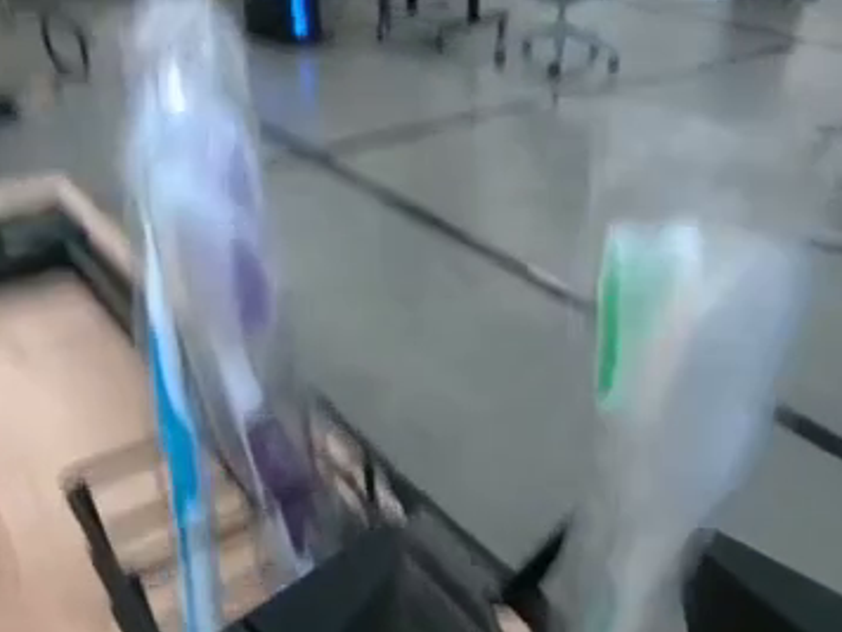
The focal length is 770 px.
**fingertips—the green-headed brush at (625, 616) distance? Measure in centimeters.**
3.3

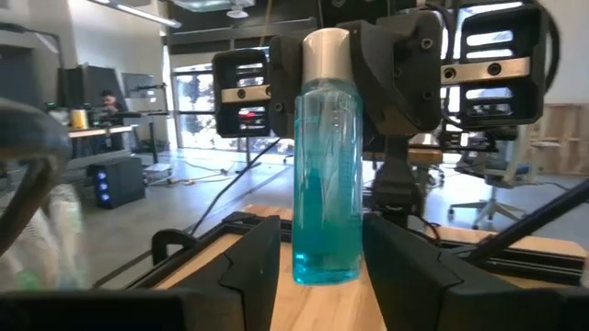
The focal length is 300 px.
**fingertips—the raised blue bottle at (324, 157) distance? Measure in centimeters.**
2.5

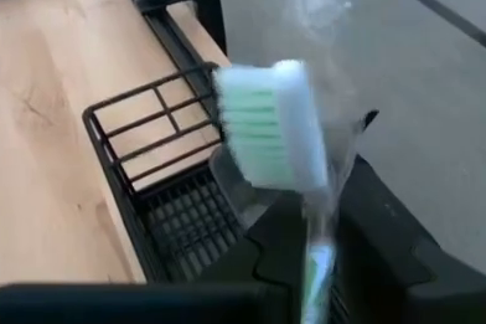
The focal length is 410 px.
**fingertips—the wrapped toothbrush at (278, 129) distance? Measure in centimeters.**
3.3

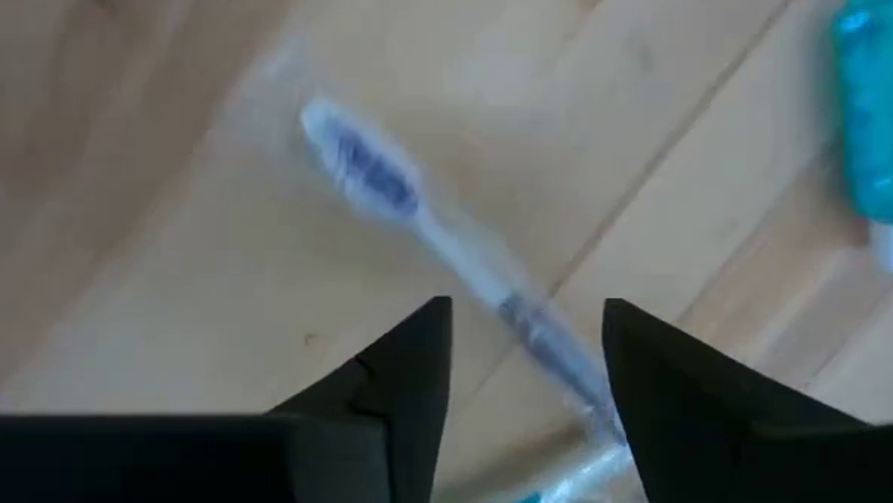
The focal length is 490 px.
**fingertips—the wrapped toothbrush at (437, 247) distance? Measure in centimeters.**
3.0

